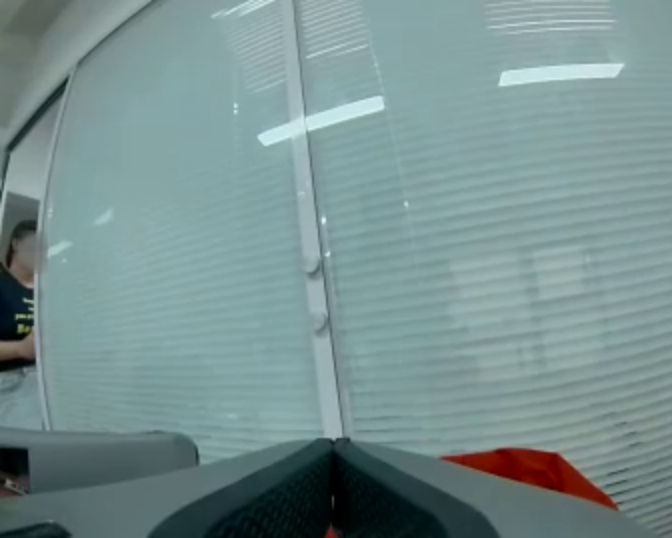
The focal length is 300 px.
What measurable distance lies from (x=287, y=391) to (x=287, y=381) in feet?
0.059

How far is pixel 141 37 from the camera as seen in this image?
0.807m

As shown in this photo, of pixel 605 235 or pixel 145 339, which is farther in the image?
pixel 145 339

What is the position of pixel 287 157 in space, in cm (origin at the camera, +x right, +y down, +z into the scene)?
(-9.2, -21.1, 54.8)

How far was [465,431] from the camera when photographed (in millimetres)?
394

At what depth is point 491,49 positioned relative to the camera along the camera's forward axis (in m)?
0.449

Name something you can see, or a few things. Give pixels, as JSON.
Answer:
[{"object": "standing person", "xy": [7, 319]}, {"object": "container", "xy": [537, 471]}]

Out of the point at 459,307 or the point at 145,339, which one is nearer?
the point at 459,307

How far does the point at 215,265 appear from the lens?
22.28 inches

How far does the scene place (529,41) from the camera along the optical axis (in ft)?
1.403

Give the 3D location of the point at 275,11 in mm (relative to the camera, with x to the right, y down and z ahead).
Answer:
(-151, -646, 623)

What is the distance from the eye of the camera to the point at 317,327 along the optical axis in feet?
1.532

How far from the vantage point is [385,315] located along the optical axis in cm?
45.5

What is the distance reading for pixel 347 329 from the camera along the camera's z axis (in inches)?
18.51

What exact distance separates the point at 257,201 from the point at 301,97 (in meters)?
0.223

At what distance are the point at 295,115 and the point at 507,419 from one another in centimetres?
63.4

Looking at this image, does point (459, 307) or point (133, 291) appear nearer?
point (459, 307)

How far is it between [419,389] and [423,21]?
679 millimetres
